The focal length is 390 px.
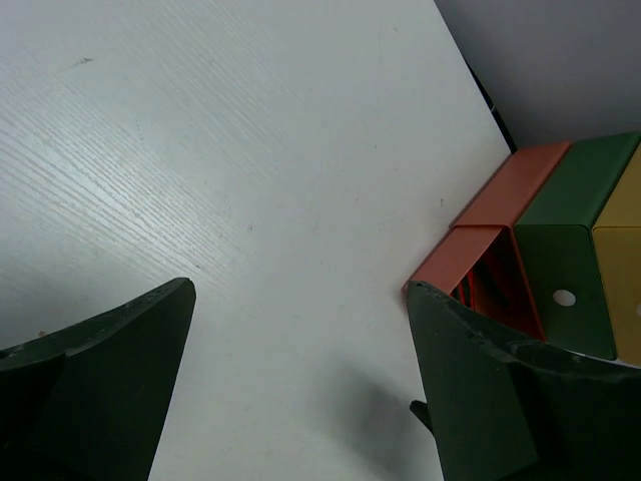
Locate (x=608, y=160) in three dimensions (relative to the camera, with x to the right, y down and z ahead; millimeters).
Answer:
(329, -93, 433)

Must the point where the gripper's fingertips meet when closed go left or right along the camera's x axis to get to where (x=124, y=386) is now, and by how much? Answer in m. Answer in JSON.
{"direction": "left", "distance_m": 0.042}

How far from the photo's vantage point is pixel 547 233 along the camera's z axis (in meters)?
0.396

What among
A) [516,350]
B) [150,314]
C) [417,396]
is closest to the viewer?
[516,350]

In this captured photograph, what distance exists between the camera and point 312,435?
0.359m

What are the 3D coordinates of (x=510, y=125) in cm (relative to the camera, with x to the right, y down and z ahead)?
(29.1, -17.5, 57.6)

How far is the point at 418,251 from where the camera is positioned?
17.46 inches

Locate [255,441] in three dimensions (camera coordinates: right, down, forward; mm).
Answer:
(-47, 163, 322)

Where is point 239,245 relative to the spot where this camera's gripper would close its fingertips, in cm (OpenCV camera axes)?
(-5.2, -1.6, 15.9)

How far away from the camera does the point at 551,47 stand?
0.449 m

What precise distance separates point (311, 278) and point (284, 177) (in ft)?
0.300

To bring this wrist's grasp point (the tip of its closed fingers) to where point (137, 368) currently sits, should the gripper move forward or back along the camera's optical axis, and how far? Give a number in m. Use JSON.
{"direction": "back", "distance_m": 0.044}

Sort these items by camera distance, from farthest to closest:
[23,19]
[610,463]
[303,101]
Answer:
[303,101], [23,19], [610,463]

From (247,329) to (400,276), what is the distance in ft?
0.613

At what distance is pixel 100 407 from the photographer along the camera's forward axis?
0.088 meters

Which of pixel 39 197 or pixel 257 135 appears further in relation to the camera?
pixel 257 135

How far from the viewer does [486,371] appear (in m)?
0.082

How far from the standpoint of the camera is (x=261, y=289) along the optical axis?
0.321m

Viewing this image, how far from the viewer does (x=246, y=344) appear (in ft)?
1.033

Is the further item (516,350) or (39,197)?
(39,197)

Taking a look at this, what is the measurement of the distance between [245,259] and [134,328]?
0.685 feet

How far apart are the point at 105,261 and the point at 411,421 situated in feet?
1.209

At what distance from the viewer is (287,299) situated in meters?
0.337

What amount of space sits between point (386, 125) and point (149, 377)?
1.162ft

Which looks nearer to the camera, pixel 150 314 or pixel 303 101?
pixel 150 314

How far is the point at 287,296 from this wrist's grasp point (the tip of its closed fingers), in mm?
190

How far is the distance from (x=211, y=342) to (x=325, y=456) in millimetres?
170
